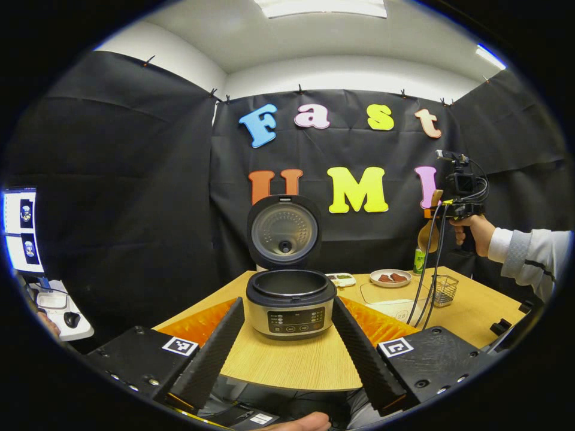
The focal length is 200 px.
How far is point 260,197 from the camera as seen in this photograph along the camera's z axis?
1066mm

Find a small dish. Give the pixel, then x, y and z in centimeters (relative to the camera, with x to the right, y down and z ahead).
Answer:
(341, 279), at (23.5, 32.1, 77.9)

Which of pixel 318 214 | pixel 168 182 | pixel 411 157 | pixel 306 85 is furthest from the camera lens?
pixel 306 85

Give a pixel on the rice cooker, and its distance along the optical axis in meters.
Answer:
[289, 307], 0.340 meters

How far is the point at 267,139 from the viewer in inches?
42.72

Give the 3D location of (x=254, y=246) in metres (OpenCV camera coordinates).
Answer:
(-0.096, 0.102, 0.534)

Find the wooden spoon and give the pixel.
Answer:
(430, 233)

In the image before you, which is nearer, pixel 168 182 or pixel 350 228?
pixel 168 182

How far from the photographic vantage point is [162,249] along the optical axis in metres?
0.764

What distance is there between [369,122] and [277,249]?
41.40 inches

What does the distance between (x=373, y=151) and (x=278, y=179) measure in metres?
0.601

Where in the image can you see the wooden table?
(297,365)

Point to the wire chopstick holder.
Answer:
(443, 291)

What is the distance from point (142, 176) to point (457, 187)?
1.113 metres

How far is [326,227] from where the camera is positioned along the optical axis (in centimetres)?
101.2

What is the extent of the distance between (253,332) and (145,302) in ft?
2.058

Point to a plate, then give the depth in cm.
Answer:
(390,277), 73.3 cm

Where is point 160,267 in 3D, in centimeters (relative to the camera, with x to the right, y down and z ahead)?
(-61.4, 28.2, 74.1)

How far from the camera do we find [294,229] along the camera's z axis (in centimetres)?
54.3

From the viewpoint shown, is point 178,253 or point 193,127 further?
point 193,127

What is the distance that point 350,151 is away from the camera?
1022 millimetres

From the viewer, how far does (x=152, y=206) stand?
73.5 centimetres

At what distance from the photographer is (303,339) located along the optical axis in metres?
0.361
